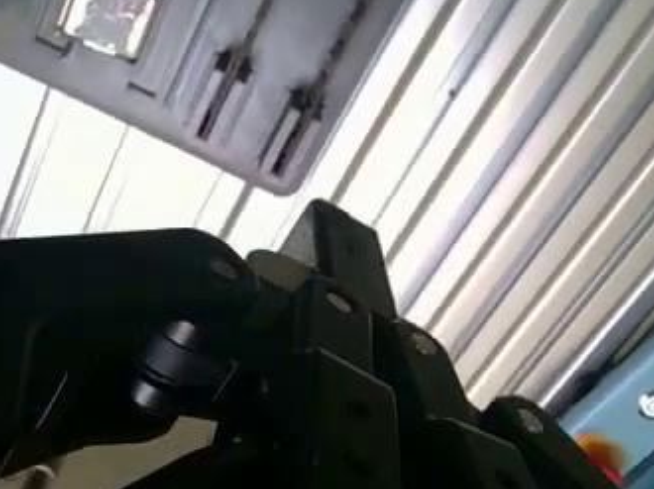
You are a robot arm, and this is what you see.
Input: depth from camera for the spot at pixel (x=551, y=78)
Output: 35.5 cm
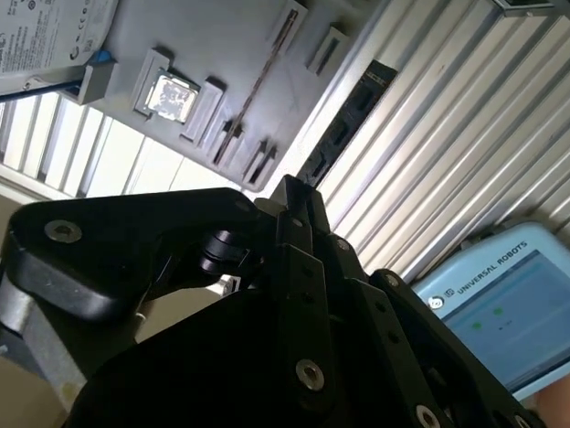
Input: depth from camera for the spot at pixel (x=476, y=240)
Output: 36.0 cm
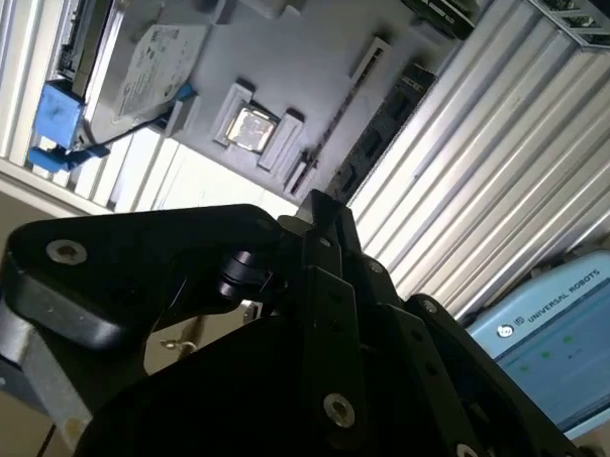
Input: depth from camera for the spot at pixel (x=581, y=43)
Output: 30.0 cm
